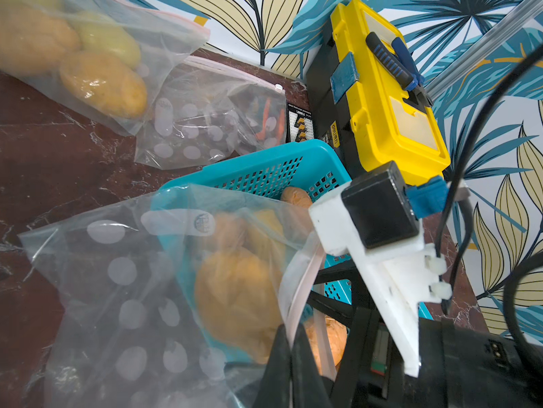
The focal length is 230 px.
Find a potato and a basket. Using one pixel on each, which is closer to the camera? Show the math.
Potato: pixel (99, 80), depth: about 27.4 cm
Basket: pixel (305, 166), depth: about 36.2 cm
Depths: 27.4 < 36.2
Closer: potato
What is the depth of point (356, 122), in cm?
35.8
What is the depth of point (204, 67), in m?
0.418
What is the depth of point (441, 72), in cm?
68.2
